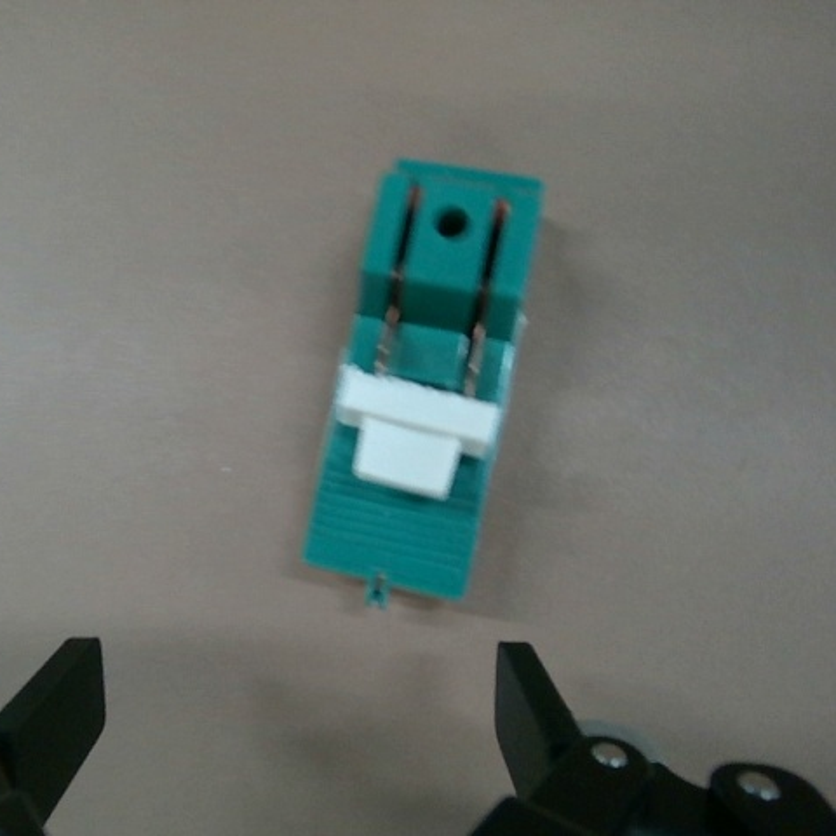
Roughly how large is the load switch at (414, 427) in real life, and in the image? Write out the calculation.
Real size ≈ 11.4 cm
Opposite edges: (379, 601), (468, 169)
Size in the image = √((468 − 379)² + (601 − 169)²) = 441 px
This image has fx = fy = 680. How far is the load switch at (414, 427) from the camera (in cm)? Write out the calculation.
Depth = focal length × real size / size in the image = 680 × 11.4 / 441 = 17.6 cm
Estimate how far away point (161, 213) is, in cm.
23.0
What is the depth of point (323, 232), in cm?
22.2
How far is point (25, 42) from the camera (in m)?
0.248
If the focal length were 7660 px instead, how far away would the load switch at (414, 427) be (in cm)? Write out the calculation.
Depth = focal length × real size / size in the image = 7660 × 11.4 / 441 = 198.0 cm
